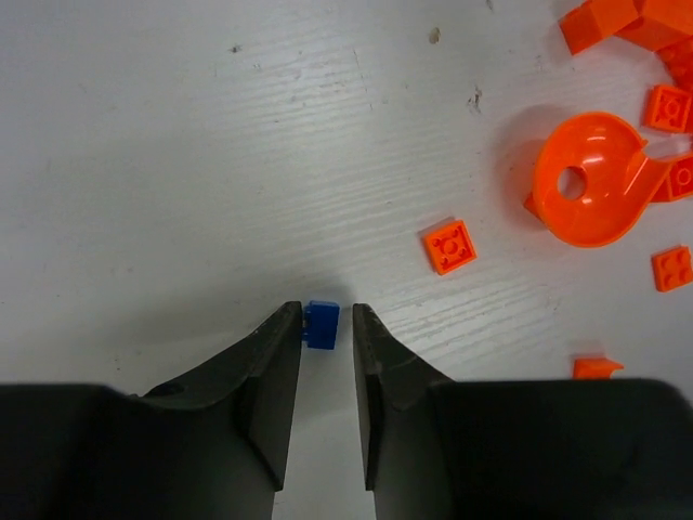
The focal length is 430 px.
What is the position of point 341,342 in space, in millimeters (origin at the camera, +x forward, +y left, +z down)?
(158, 3, 29)

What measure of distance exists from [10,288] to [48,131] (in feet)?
0.17

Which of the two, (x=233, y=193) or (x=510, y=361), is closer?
(x=233, y=193)

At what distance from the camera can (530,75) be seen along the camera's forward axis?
0.524 feet

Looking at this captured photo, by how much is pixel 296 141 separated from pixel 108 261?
7.5 cm

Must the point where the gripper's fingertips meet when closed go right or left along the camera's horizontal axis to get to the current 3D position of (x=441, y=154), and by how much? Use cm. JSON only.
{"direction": "right", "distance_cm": 4.0}

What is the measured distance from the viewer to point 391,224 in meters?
0.16

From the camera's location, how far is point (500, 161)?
0.530ft

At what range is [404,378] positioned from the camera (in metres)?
0.08

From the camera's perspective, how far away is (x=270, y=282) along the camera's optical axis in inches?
5.94

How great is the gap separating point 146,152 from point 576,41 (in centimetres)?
16.0

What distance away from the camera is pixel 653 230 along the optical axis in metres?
0.18

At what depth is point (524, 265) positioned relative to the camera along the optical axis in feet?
0.55

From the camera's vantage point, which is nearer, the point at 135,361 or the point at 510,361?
the point at 135,361

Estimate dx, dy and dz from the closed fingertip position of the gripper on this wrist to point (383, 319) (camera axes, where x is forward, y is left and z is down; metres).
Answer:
(0.011, -0.019, 0.004)

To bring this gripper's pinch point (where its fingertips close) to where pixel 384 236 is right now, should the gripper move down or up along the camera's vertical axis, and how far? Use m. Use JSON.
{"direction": "up", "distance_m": 0.027}

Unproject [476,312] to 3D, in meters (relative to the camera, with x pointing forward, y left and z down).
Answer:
(0.167, -0.050, 0.018)

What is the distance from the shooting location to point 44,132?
0.13m

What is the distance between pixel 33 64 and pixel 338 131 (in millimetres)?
97

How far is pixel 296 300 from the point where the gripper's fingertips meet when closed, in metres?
0.01

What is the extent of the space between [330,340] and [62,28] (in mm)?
132

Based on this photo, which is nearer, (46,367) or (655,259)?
(46,367)

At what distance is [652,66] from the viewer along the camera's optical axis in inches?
6.65

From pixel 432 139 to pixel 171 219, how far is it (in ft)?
0.32

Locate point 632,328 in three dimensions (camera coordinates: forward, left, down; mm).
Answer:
(182, -123, 27)
